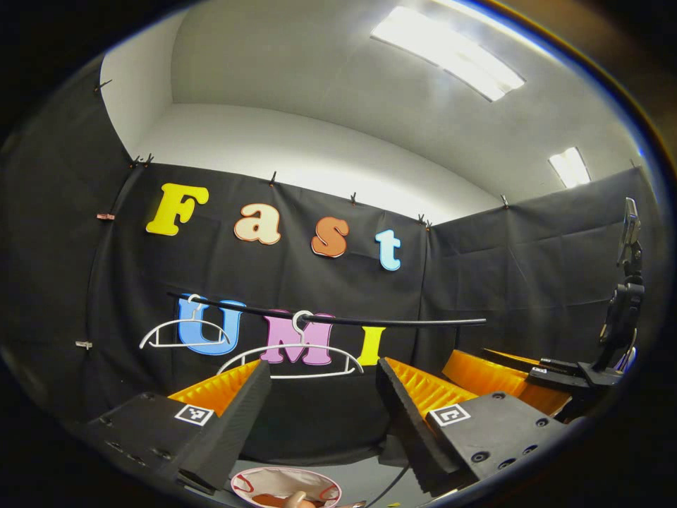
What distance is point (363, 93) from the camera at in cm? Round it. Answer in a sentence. Measured from the camera, point (363, 93) is 167 cm away.
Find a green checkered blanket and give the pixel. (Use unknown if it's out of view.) unknown
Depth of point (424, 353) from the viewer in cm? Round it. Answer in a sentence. From the viewpoint of this photo, point (424, 353) is 107 cm away.
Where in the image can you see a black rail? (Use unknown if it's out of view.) (324, 319)
